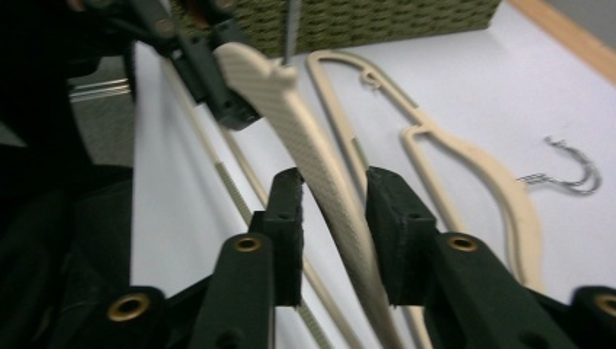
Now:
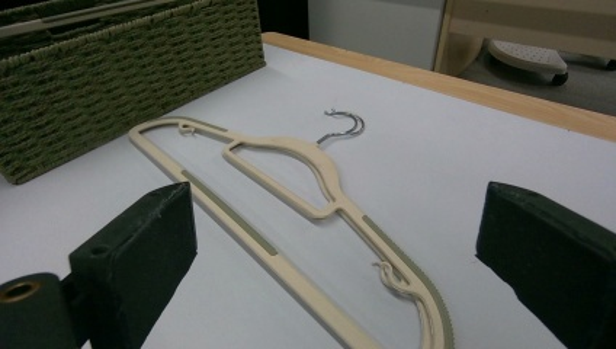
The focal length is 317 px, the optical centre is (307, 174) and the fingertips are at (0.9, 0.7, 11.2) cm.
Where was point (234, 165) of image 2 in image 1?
[411, 158]
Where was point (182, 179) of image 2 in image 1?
[350, 149]
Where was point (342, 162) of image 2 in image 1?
[548, 226]
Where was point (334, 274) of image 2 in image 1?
out of view
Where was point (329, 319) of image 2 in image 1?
out of view
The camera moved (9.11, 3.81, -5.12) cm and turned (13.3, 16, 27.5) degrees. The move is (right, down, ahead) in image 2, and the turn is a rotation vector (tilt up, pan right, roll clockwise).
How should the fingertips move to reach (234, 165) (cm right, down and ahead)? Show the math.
In image 1: (411, 158)
Lens distortion: small
Corrected for the turn = (411, 158) rotated by (-13.3, -16, -27.5) degrees = (321, 205)
Disparity in x = 321 - 234 = 87 px
Pixels from centre = 321 - 307 = 14 px
Depth = (focal length · move right - pixels from centre · move ahead) / disparity = (317 · 9.11 - 14 · (-5.12)) / 87 = (2887.87 - (-71.68)) / 87 = 2959.55 / 87 = 34.0 cm
Right of the camera = (x - centre x) · depth / focal length = (234 - 307) · 34.0 / 317 = -7.8 cm
Down from the camera = (y - centre y) · depth / focal length = (165 - 174) · 34.0 / 317 = -1.0 cm
From the fingertips = (right, down, depth) - fingertips = (-7.8, -1.0, 34.0) - (0.9, 0.7, 11.2) = (-8.7, -1.7, 22.8) cm
Would the fingertips close on that exact spot? no
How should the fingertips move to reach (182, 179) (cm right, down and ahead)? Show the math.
In image 1: (350, 149)
Lens distortion: small
Corrected for the turn = (350, 149) rotated by (-13.3, -16, -27.5) degrees = (265, 225)
Disparity in x = 265 - 182 = 83 px
Pixels from centre = 265 - 307 = -42 px
Depth = (focal length · move right - pixels from centre · move ahead) / disparity = (317 · 9.11 - (-42) · (-5.12)) / 83 = (2887.87 - 215.04) / 83 = 2672.83 / 83 = 32.2 cm
Right of the camera = (x - centre x) · depth / focal length = (182 - 307) · 32.2 / 317 = -12.7 cm
Down from the camera = (y - centre y) · depth / focal length = (179 - 174) · 32.2 / 317 = 0.5 cm
From the fingertips = (right, down, depth) - fingertips = (-12.7, 0.5, 32.2) - (0.9, 0.7, 11.2) = (-13.6, -0.2, 21.0) cm
Would the fingertips close on that exact spot? no
